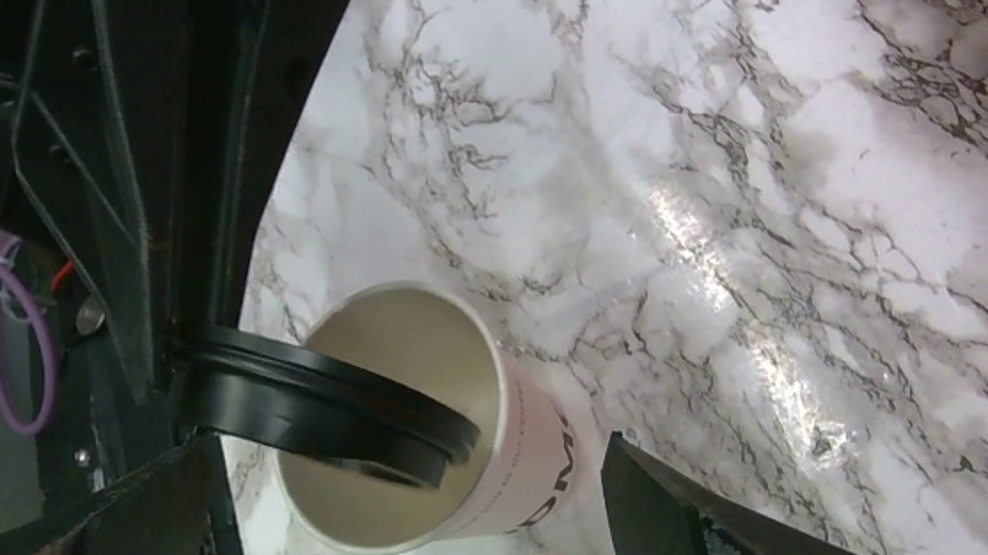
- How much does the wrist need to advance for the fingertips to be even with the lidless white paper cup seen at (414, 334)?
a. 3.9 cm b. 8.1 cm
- b
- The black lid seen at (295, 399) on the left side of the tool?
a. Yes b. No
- a
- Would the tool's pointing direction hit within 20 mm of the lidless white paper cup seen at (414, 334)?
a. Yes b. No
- b
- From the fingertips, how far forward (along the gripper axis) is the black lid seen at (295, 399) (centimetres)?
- 0.9 cm
